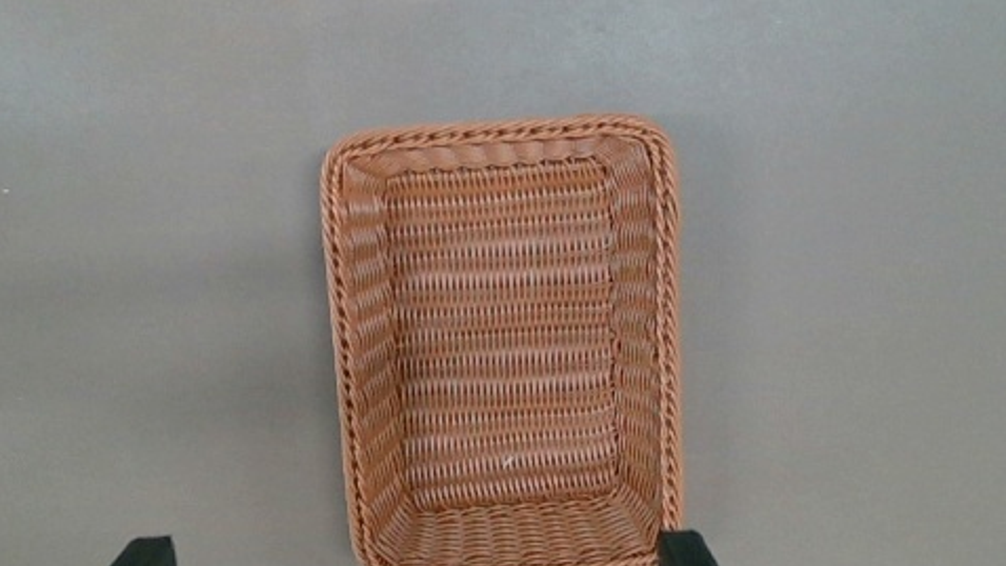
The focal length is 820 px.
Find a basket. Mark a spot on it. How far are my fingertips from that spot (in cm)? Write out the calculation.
Where the fingertips would meet: pixel (418, 548), depth ≈ 16.4 cm
Basket: pixel (501, 253), depth ≈ 62.3 cm
Forward = object depth − fingertip depth = 62.3 − 16.4 = 45.9 cm
Right of the fingertips ≈ 3.3 cm
Down from the fingertips ≈ -5.8 cm
Straight-line distance = √(forward² + right² + down²) = √(45.9² + 3.3² + (-5.8)²) = 46.4 cm
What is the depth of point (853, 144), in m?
0.599
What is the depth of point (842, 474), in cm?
64.1
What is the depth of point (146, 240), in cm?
63.4
